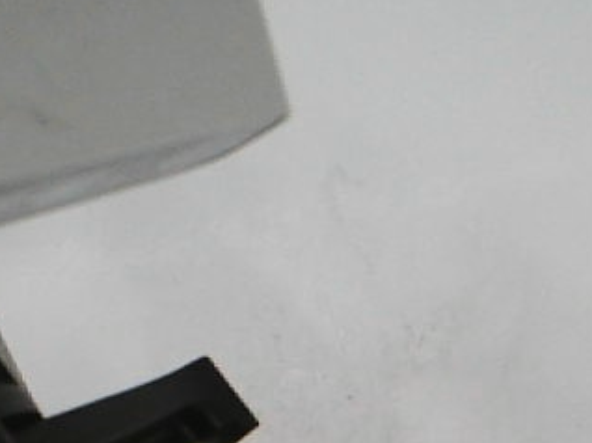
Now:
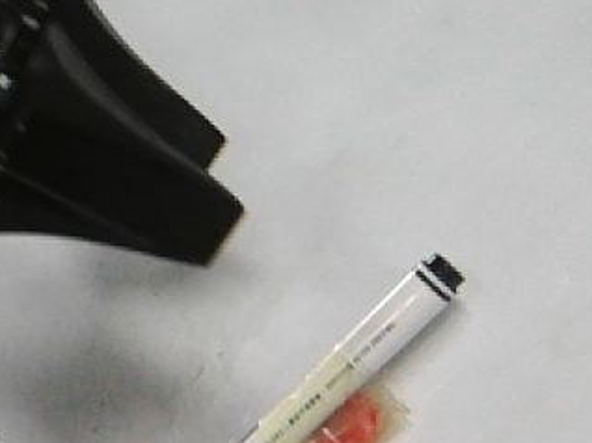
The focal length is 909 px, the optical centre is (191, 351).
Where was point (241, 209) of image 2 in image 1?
moved
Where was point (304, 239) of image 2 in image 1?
[591, 389]
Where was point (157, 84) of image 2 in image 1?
moved
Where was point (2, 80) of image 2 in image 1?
moved
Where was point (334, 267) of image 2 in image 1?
out of view
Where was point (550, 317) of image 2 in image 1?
out of view
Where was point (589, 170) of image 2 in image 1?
out of view
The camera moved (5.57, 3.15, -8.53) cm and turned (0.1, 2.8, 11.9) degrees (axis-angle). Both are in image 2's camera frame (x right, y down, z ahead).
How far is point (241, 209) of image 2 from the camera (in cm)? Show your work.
Same point in image 1: it moved, so can't triangulate
Depth by eye ≈ 25.8 cm
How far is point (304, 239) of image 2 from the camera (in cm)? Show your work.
Same point in image 1: (591, 389)
Lens distortion: small
Corrected for the turn = (591, 389) rotated by (-0.1, -2.8, -11.9) degrees = (539, 313)
Shift in x = 539 − 304 = 235 px
Pixels from centre = 539 − 191 = 348 px
Depth = (focal length × move right − pixels from centre × move ahead) ÷ shift = (909 × 5.57 − 348 × (-8.53)) ÷ 235 = (5063.13 − (-2968.44)) ÷ 235 = 8031.57 ÷ 235 = 34.2 cm
